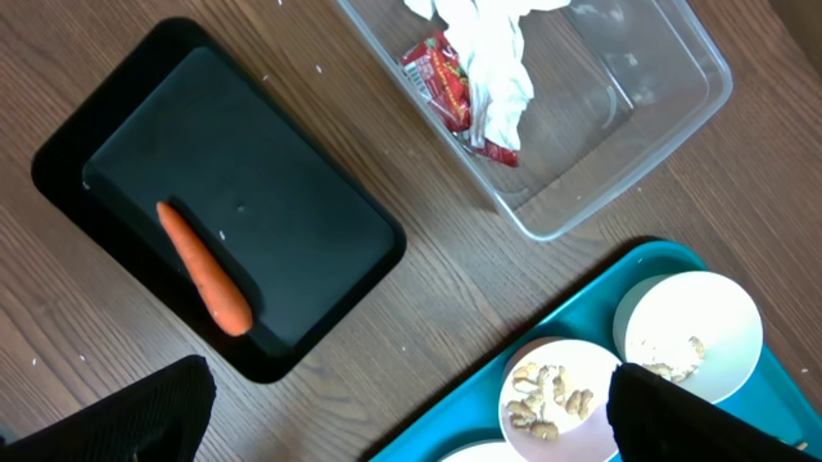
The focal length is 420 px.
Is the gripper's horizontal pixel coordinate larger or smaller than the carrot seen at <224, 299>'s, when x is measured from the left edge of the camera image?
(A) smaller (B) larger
B
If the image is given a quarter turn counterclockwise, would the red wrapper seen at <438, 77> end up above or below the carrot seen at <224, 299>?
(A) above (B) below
A
